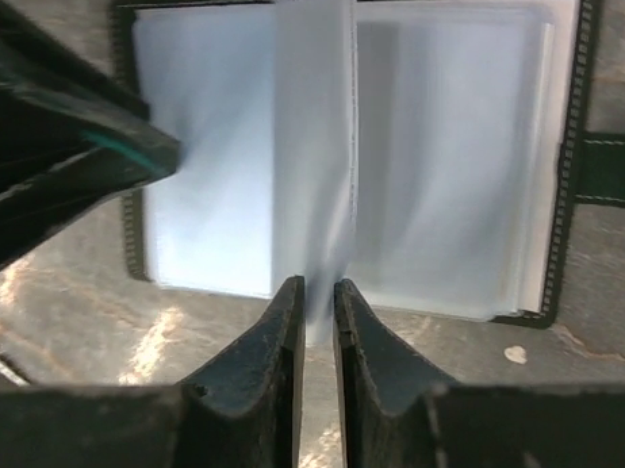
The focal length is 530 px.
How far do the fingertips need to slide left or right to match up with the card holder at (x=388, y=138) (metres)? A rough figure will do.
0.02 metres right.
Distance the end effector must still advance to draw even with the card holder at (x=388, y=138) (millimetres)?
Still 45 millimetres.
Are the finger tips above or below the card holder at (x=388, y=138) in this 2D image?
In the 2D image, the finger tips are below the card holder at (x=388, y=138).
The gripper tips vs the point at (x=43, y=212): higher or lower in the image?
The gripper tips are lower in the image.
